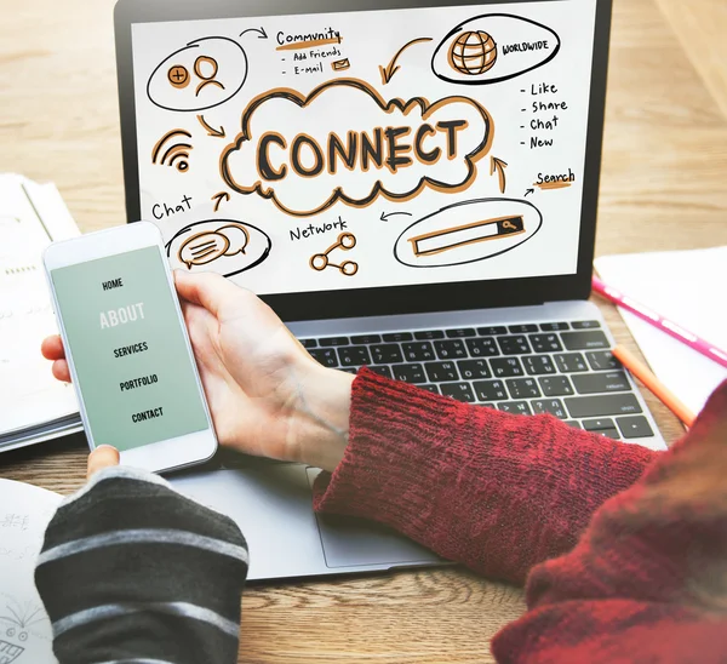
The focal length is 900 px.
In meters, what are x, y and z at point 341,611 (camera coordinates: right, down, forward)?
(-0.01, 0.17, 0.55)

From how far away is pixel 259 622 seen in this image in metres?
0.54

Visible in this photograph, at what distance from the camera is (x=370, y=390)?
59 cm

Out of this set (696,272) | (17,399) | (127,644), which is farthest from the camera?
(696,272)

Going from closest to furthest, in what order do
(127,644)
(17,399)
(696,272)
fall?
(127,644) → (17,399) → (696,272)

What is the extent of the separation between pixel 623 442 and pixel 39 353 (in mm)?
424

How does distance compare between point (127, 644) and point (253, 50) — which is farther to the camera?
point (253, 50)

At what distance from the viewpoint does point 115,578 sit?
463 millimetres

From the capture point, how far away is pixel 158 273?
0.63 metres

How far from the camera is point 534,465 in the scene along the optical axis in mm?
569

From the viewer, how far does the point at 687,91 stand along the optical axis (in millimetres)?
949

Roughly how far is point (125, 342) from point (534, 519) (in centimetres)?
30

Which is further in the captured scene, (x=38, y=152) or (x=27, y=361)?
(x=38, y=152)

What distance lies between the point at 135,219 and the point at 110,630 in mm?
333

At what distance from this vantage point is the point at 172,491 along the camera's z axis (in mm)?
495

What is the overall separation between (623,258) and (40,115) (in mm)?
575

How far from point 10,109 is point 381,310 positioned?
0.44 metres

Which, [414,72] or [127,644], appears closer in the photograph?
[127,644]

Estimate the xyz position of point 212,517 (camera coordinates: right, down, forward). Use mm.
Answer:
(-84, 104, 499)

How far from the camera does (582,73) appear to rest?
0.71 m

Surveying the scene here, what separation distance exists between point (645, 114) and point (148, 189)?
0.53 m

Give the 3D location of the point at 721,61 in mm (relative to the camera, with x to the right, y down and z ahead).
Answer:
(397, -300, 995)

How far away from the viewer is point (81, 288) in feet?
2.02
